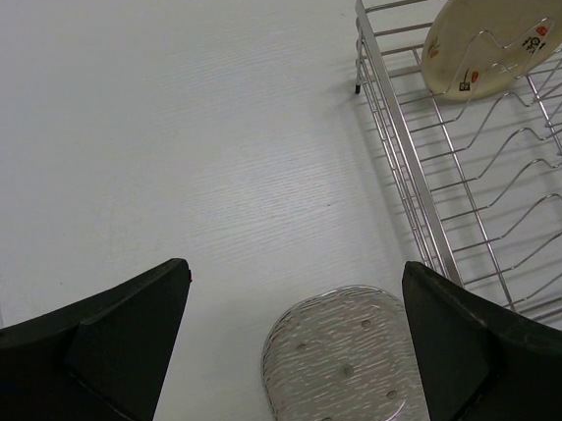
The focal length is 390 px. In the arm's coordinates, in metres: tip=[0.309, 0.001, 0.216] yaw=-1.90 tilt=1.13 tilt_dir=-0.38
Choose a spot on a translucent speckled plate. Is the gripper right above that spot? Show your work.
Translucent speckled plate: at (341, 379)
Spot straight below the gripper: (279, 299)
Gap right in the picture ~ 0.056 m
Gap up in the picture ~ -0.069 m
Picture right, in the arm's axes = (cos(yaw), sin(yaw)) = (cos(-1.90), sin(-1.90)) = (-0.323, -0.946)
Picture up, in the arm's axes = (-sin(yaw), cos(yaw)) = (0.946, -0.323)
Move = gap right * picture right + gap up * picture up = 0.056 * (-0.323, -0.946) + (-0.069) * (0.946, -0.323) = (-0.083, -0.031) m
New position = tip + move = (0.309, 0.001) + (-0.083, -0.031) = (0.226, -0.030) m
Length of the move = sqrt((-0.083)**2 + (-0.031)**2) = 0.089 m
Lined up (within 0.02 m)? 0.089 >= 0.02, so no
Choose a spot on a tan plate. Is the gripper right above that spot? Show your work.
Tan plate: at (492, 33)
Spot straight below the gripper: (279, 299)
Gap right in the picture ~ 0.181 m
Gap up in the picture ~ 0.227 m
Picture right, in the arm's axes = (cos(yaw), sin(yaw)) = (cos(-1.90), sin(-1.90)) = (-0.323, -0.946)
Picture up, in the arm's axes = (-sin(yaw), cos(yaw)) = (0.946, -0.323)
Move = gap right * picture right + gap up * picture up = 0.181 * (-0.323, -0.946) + 0.227 * (0.946, -0.323) = (0.156, -0.245) m
New position = tip + move = (0.309, 0.001) + (0.156, -0.245) = (0.465, -0.244) m
Length of the move = sqrt(0.156**2 + (-0.245)**2) = 0.290 m
Lined up (within 0.02 m)? 0.290 >= 0.02, so no
